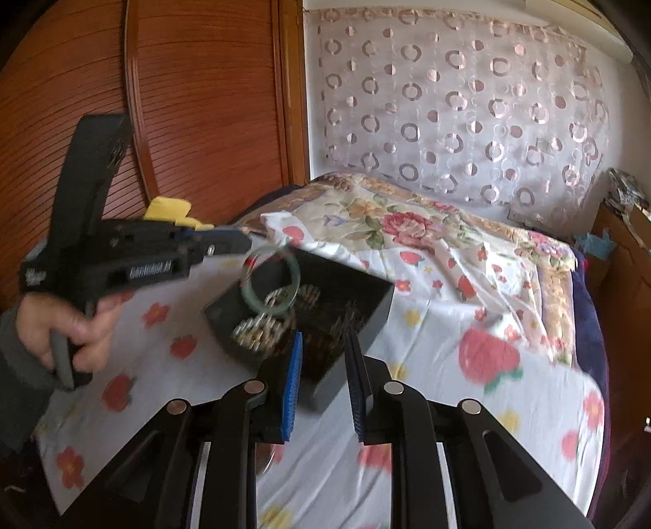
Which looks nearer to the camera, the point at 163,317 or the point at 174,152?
the point at 163,317

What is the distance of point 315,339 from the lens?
234 millimetres

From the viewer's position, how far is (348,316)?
252 mm

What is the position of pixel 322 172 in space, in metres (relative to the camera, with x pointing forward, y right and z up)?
(2.251, -0.028, 0.852)

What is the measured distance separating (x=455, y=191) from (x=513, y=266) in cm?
112.6

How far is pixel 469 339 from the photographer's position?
0.766 feet

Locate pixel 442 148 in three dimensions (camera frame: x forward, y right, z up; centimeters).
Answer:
(157.8, 84.9, 84.9)

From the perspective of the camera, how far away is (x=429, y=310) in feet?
0.888

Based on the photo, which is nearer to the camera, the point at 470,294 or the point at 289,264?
the point at 289,264

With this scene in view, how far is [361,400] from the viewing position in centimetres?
7.4

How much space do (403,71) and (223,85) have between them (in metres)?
1.325

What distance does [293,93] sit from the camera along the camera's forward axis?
1740mm

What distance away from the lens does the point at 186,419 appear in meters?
0.058

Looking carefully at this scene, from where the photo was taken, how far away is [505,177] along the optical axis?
1.405 meters

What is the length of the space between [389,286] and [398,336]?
0.060m

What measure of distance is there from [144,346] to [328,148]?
85.36 inches

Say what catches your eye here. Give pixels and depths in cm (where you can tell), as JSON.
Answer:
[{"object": "bangle", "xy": [279, 286]}, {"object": "box", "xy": [366, 303], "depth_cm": 24.7}, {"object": "pearls", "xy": [259, 332], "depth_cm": 23.7}]

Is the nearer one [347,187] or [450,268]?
[450,268]
